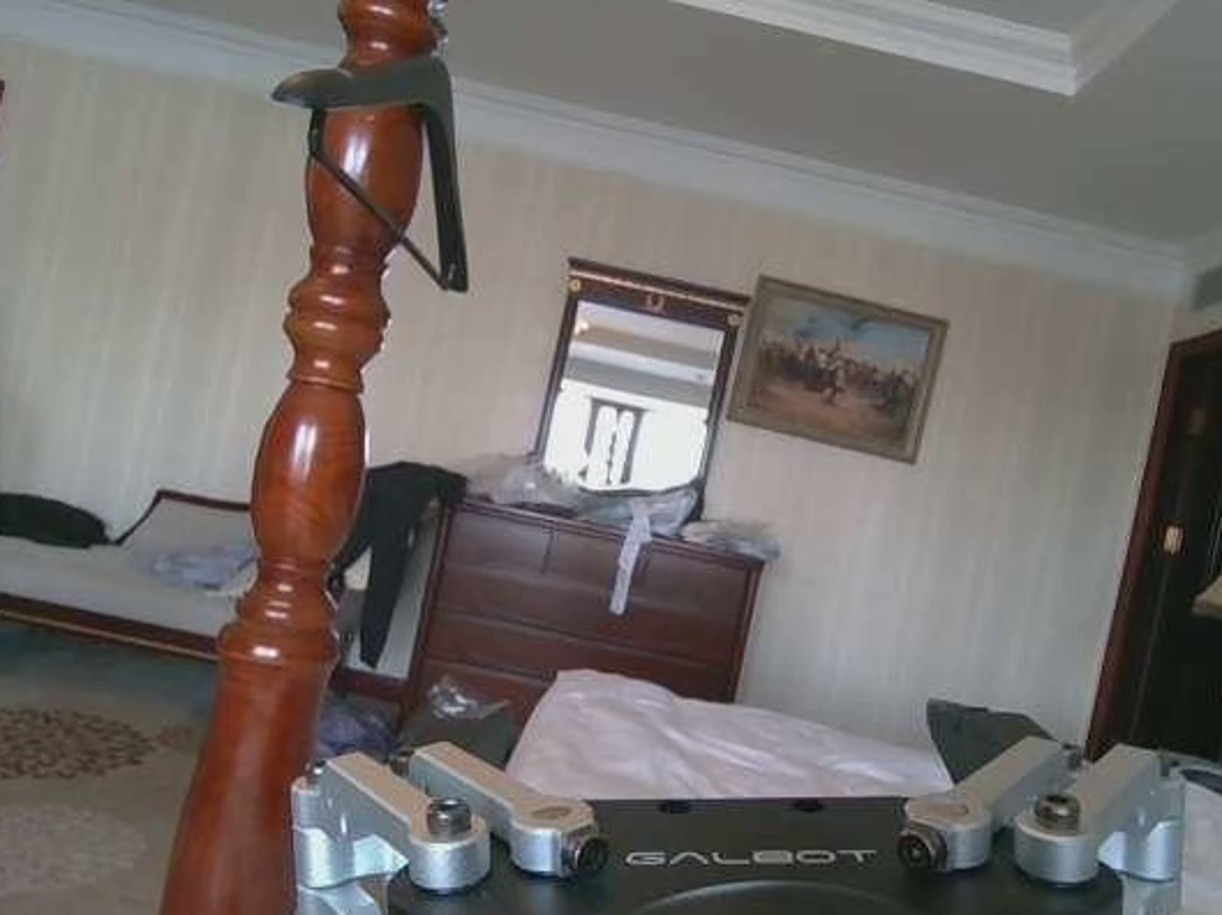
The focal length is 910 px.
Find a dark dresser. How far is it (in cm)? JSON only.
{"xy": [523, 578], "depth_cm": 324.0}
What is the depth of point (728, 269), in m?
3.752
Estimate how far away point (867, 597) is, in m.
3.792
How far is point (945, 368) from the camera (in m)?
3.801
